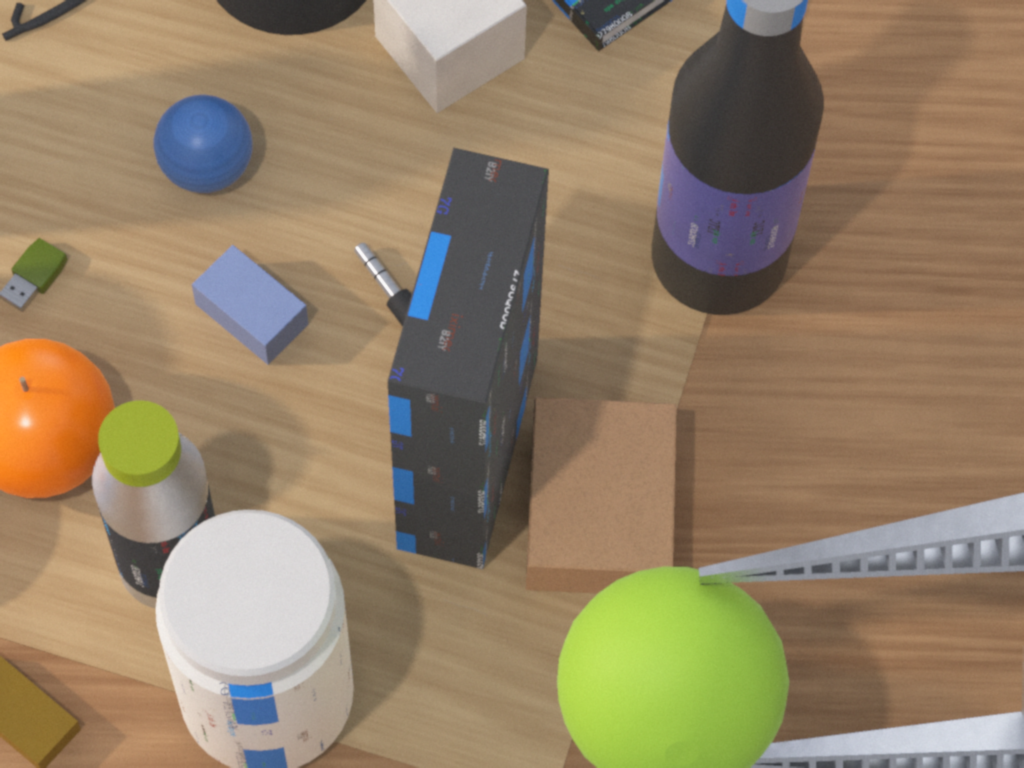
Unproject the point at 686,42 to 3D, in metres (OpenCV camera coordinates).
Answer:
(0.079, -0.154, 1.333)

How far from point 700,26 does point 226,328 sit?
0.258 metres

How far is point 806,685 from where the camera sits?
1.216 m

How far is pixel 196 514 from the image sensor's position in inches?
45.18

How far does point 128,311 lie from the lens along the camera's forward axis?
127.6cm

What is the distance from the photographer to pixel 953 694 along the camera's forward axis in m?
1.215

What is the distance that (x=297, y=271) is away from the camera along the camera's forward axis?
1285 millimetres

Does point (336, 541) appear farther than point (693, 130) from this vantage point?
Yes

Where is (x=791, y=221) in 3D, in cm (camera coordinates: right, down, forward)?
(11.6, -6.7, 122.2)

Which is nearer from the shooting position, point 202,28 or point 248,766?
point 248,766

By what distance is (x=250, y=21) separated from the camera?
1328 mm

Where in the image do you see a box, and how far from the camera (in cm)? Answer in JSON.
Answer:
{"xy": [599, 492], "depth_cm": 121.4}

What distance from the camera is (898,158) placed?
1.313 meters

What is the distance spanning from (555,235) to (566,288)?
0.085 feet

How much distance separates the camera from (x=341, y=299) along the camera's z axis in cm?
128.0

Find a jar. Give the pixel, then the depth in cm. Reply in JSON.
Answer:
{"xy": [256, 640], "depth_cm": 108.4}

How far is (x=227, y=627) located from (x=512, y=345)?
152 mm

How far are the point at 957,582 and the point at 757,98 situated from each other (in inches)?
9.39

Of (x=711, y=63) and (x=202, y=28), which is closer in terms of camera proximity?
(x=711, y=63)
